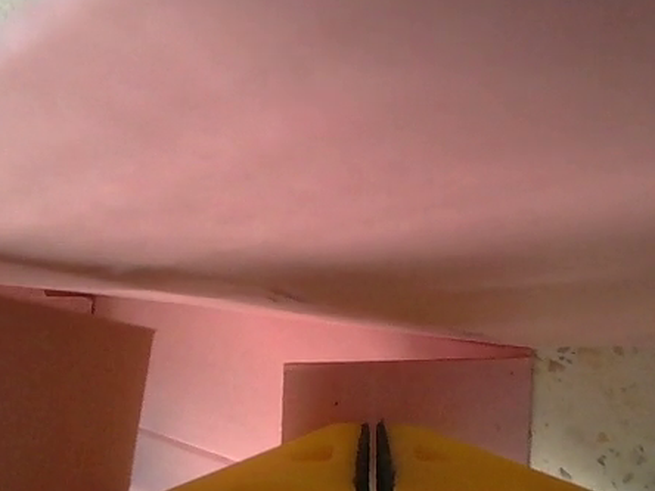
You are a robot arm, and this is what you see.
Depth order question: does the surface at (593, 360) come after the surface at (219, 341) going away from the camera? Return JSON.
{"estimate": false}
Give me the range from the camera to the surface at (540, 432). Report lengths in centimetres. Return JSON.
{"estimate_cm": 10.3}
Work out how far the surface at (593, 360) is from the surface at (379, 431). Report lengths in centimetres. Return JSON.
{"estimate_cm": 4.0}
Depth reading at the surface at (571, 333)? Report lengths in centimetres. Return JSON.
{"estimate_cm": 9.8}
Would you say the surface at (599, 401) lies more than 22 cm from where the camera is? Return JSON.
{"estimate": false}
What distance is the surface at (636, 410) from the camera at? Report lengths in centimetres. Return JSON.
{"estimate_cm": 9.3}
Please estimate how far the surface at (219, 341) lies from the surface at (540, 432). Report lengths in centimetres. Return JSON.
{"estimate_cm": 9.4}
